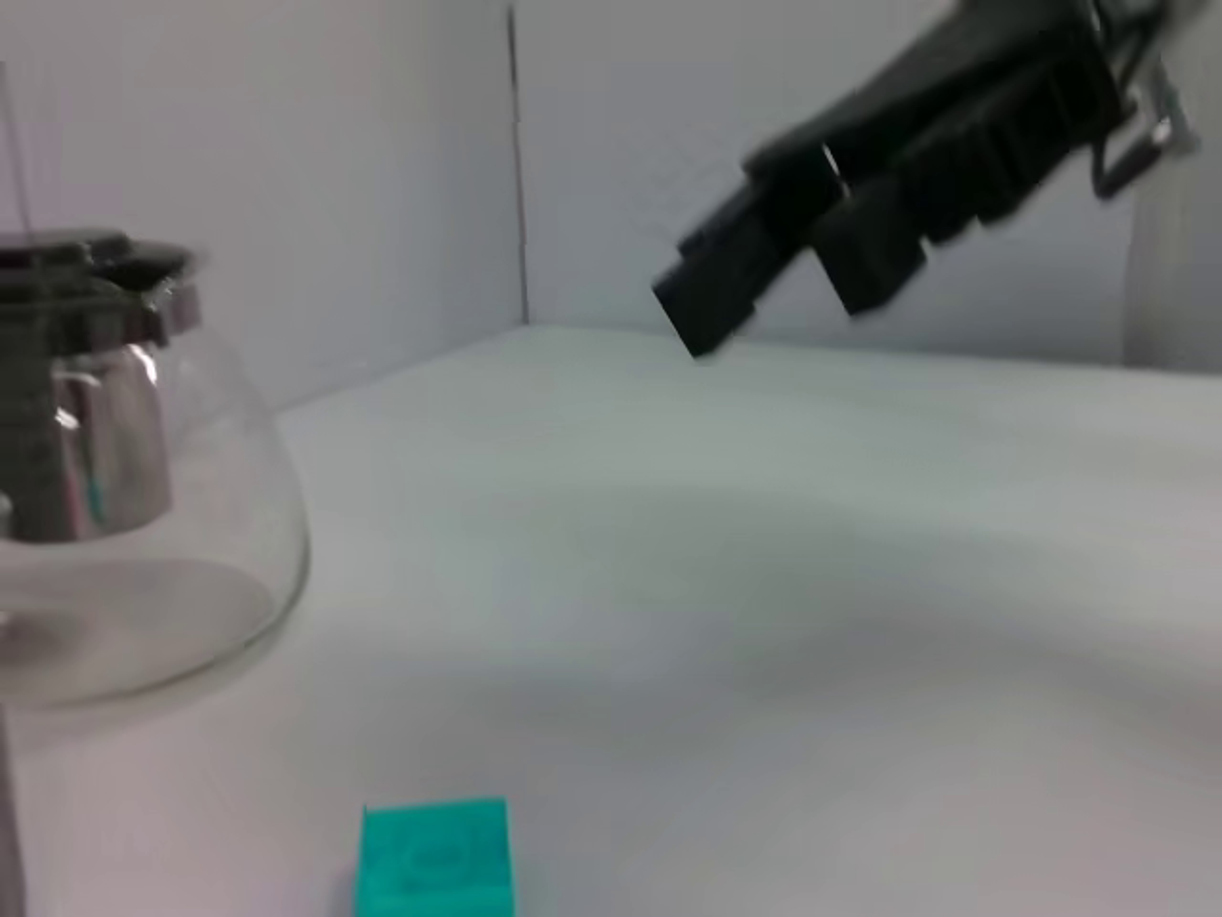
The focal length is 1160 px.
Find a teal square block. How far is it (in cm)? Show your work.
Pixel: (434, 860)
Opposite edges: (358, 857), (510, 857)
Size in the image = 510 - 358 = 152 px
True size ≈ 3.2 cm
Depth = focal length * true size / size in the image = 1160 * 3.2 / 152 = 24.4 cm
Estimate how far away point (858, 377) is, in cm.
67.9
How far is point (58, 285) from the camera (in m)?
0.301
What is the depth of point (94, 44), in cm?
49.3
